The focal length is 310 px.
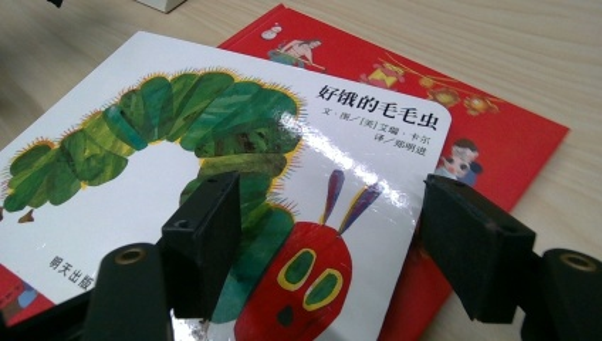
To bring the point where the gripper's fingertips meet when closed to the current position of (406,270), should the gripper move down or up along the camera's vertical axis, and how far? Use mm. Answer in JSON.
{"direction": "down", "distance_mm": 23}

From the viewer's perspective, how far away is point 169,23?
0.23 m

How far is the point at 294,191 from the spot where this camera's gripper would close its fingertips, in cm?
1.2

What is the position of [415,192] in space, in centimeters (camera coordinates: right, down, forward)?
(3.7, 0.7, 9.9)

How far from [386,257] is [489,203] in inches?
1.30

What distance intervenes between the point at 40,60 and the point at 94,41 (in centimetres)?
4.2

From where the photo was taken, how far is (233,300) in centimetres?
8.9

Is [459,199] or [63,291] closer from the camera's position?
[459,199]

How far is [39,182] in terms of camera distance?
11.7cm

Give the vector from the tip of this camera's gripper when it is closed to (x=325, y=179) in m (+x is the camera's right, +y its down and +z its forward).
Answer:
(0.000, -0.003, -0.004)

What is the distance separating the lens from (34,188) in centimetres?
11.7

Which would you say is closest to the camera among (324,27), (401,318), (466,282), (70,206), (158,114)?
(466,282)

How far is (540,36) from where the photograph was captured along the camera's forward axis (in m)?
0.17

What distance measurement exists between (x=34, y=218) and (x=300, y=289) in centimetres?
11.1

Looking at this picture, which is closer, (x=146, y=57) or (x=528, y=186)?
(x=528, y=186)

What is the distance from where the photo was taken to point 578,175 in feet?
0.40

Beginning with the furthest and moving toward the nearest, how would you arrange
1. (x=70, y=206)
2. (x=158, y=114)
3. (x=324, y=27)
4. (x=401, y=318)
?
(x=324, y=27)
(x=158, y=114)
(x=70, y=206)
(x=401, y=318)

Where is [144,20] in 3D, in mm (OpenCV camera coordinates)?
(-122, -117, 239)

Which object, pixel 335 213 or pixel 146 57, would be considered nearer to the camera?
pixel 335 213

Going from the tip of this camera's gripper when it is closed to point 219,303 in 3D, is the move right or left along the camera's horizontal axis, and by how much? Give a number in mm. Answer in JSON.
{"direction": "left", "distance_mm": 32}

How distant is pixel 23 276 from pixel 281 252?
0.362 feet

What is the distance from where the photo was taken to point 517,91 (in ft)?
0.49

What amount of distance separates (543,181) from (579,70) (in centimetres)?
7.1

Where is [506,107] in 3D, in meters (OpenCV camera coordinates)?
(0.088, -0.027, 0.131)

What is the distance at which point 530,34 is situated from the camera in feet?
0.55

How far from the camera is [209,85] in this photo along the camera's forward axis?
0.17 m
